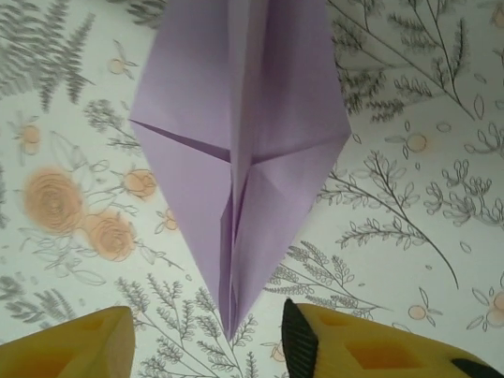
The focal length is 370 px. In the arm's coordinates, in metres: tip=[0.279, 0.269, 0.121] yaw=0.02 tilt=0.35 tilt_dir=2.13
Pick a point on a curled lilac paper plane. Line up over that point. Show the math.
Curled lilac paper plane: pixel (243, 128)
Going straight down, the gripper lands at: (244, 223)
Offset right in the image: about 0.000 m
Offset up in the image: about 0.049 m
Image right, in the arm's axes = (cos(yaw), sin(yaw)) = (cos(0.02), sin(0.02)) = (1.000, 0.020)
Image up, in the arm's axes = (-sin(yaw), cos(yaw)) = (-0.020, 1.000)
Move = offset right * image right + offset up * image up = 0.000 * (1.000, 0.020) + 0.049 * (-0.020, 1.000) = (-0.001, 0.049) m
Goal = tip + move = (0.279, 0.269) + (-0.001, 0.049) = (0.278, 0.318) m
Length of the move = sqrt((-0.001)^2 + 0.049^2) = 0.049 m
Lined up before moving (within 0.02 m)? 0.049 >= 0.02, so no
